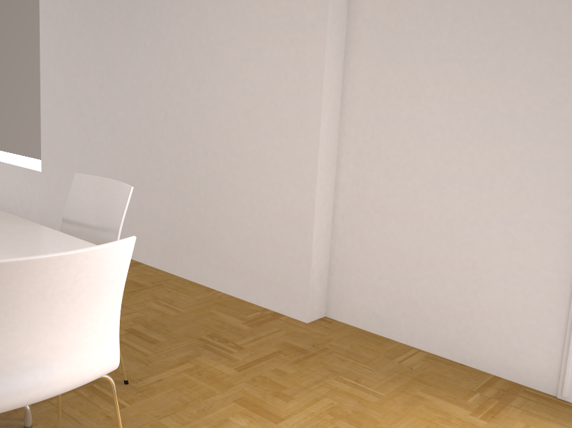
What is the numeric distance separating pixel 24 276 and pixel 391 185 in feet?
7.54

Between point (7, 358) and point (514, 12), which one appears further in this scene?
point (514, 12)

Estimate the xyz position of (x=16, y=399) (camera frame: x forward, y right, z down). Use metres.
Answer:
(1.74, -0.75, 0.52)

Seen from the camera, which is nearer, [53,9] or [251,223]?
[251,223]

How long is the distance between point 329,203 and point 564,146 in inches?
54.4

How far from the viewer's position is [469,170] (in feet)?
10.5

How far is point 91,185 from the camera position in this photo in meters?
3.01

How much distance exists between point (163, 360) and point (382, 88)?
1.89 meters

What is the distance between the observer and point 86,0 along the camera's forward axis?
16.3 feet

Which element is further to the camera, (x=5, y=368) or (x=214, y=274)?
(x=214, y=274)

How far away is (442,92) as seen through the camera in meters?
3.23

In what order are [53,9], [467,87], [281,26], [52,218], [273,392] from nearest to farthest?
[273,392]
[467,87]
[281,26]
[53,9]
[52,218]

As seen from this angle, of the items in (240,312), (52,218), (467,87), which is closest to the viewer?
(467,87)

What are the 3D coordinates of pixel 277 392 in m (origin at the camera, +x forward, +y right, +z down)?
(2.90, -0.04, 0.84)

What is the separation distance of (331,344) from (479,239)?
1.01 m

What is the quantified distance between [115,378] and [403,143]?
193 centimetres

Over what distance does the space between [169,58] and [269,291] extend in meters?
1.80

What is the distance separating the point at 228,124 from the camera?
4049 mm

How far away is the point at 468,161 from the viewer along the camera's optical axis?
10.4 ft

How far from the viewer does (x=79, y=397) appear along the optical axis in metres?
2.76

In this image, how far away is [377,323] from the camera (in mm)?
3669

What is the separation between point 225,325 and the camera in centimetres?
368

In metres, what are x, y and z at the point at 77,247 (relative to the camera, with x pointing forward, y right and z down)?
(2.49, -0.84, 0.13)
